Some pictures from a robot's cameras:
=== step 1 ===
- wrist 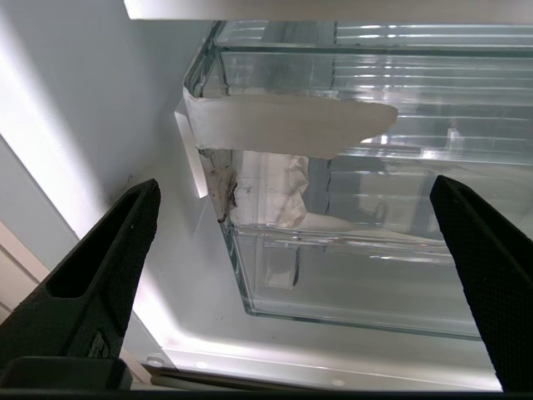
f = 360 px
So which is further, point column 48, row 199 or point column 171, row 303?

point column 171, row 303

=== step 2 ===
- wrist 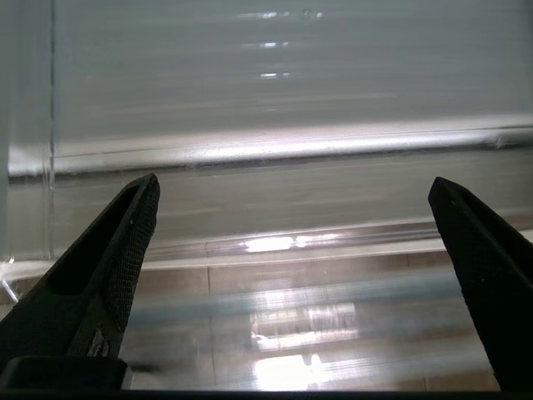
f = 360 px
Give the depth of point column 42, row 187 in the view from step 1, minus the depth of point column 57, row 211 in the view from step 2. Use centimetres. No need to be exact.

-17 centimeters

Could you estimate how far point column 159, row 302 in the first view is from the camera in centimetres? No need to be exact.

17 centimeters

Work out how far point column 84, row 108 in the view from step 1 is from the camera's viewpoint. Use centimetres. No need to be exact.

11 centimeters

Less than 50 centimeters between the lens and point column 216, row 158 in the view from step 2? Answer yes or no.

yes

